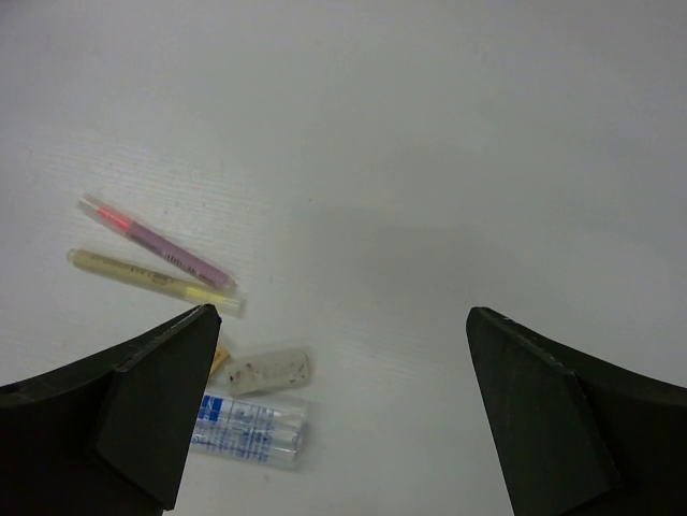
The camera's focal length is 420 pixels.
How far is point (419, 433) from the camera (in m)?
0.29
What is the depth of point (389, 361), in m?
0.30
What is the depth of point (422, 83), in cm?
36.1
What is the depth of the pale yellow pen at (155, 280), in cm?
27.8
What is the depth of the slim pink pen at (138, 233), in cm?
29.3
